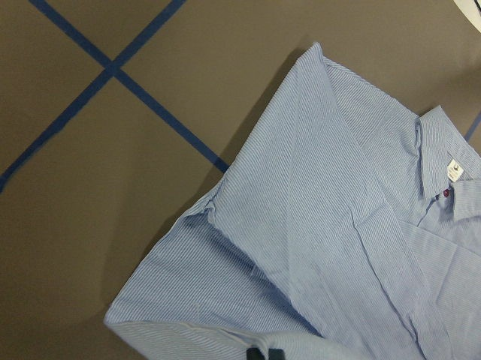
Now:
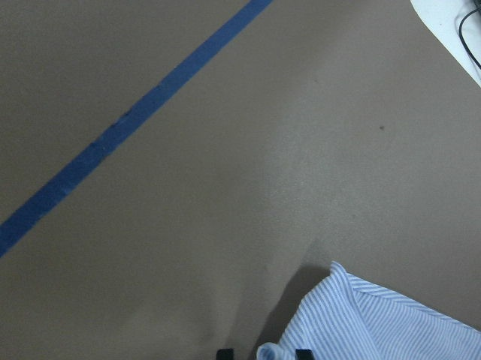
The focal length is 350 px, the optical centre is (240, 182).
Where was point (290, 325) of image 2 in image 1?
[290, 71]
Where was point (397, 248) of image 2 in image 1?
[351, 48]
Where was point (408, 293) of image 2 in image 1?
[354, 72]
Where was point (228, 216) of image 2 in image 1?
[261, 16]
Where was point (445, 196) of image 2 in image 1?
[385, 24]
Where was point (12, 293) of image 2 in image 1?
[172, 35]
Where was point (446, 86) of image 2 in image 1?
out of view
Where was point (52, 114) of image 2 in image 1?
out of view
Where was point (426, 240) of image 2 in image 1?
[369, 47]
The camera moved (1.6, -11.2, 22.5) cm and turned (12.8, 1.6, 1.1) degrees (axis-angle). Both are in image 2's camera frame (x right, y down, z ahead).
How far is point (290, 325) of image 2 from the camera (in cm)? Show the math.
Match in image 1: (290, 71)
Lens distortion: small
With the camera's turn undone = (290, 71) rotated by (-12.8, -1.6, -1.1) degrees = (277, 152)
Disparity in y = 152 − 325 = -173 px
Pixels from centre = 152 − 182 = -30 px
Depth = (focal length × move down − pixels from centre × move ahead) / disparity = (350 × (-11.2) − (-30) × 22.5) / (-173) = (-3920 − (-675)) / (-173) = -3245 / (-173) = 18.8 cm
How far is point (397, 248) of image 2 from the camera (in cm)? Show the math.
Match in image 1: (351, 48)
Lens distortion: small
With the camera's turn undone = (351, 48) rotated by (-12.8, -1.6, -1.1) degrees = (333, 131)
Disparity in y = 131 − 248 = -117 px
Pixels from centre = 131 − 182 = -51 px
Depth = (focal length × move down − pixels from centre × move ahead) / disparity = (350 × (-11.2) − (-51) × 22.5) / (-117) = (-3920 − (-1147.5)) / (-117) = -2772.5 / (-117) = 23.7 cm
